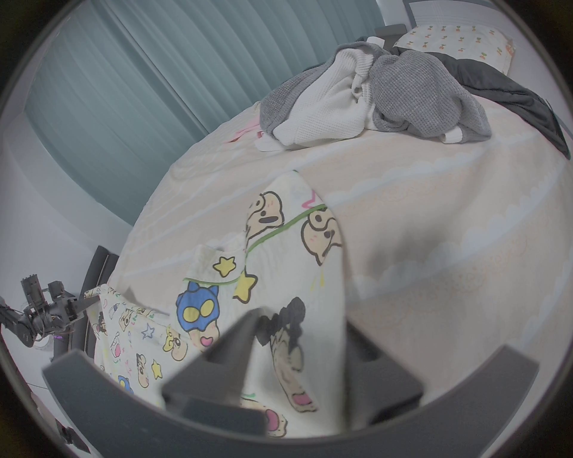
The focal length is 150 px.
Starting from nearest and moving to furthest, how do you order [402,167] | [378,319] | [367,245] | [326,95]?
[378,319] < [367,245] < [402,167] < [326,95]

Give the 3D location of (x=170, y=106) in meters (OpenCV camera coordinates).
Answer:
(-0.866, -0.924, 0.787)

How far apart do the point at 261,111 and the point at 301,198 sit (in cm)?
20.6

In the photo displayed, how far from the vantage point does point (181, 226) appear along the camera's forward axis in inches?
9.51

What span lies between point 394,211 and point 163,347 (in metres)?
0.25

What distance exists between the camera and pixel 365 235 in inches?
3.65

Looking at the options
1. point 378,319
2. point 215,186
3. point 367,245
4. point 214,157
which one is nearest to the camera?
point 378,319

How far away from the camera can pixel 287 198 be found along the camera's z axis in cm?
10.8

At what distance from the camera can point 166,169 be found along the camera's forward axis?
1.17 meters

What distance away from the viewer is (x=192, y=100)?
803 millimetres

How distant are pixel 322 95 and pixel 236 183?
166mm

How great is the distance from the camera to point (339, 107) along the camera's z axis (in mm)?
147

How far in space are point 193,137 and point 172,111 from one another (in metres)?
0.27

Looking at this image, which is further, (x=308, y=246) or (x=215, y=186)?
(x=215, y=186)

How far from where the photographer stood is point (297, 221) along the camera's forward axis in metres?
0.10

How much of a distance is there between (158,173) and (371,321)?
1.79m

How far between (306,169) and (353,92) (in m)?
0.12

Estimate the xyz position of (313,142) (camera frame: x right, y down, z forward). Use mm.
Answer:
(34, -108, 176)

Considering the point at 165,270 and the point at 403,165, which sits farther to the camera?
the point at 165,270

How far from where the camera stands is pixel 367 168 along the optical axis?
12.5cm

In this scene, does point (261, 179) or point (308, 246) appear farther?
point (261, 179)

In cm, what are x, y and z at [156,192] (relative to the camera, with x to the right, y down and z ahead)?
(-67.3, -18.9, 64.5)

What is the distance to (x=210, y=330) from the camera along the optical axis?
3.62 inches
